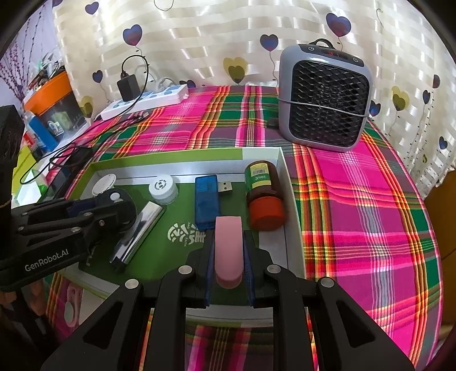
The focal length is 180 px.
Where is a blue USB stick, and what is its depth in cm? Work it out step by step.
Position in the image: (206, 188)
Opposite edges: (195, 203), (219, 203)
Size in pixels = 219 − 195 = 24 px
Physical size ≈ 2.2 cm
Depth = focal length × physical size / size in pixels = 180 × 2.2 / 24 = 16.5 cm
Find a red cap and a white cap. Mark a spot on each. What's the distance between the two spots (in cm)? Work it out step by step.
Red cap: at (266, 211), depth ≈ 12.5 cm
White cap: at (164, 191), depth ≈ 15.9 cm
Difference in the image plane ≈ 9.0 cm
Depth difference = 15.9 − 12.5 = 3.4 cm
Straight-line distance = √(difference in the image plane² + depth difference²) = √(9.0² + 3.4²) = 9.6 cm
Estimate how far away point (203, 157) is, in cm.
17.4
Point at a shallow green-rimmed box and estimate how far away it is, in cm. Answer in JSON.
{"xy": [135, 171], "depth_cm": 19.4}
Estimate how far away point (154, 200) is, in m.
0.176
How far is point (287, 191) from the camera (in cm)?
13.5
